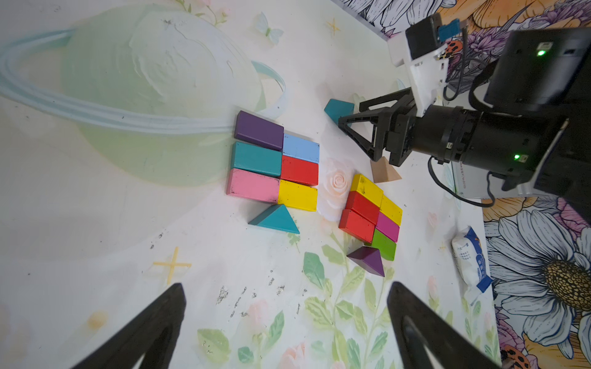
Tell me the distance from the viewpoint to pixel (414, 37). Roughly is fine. 22 centimetres
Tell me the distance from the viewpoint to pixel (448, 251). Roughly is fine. 48 centimetres
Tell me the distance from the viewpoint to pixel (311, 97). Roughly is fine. 33 centimetres
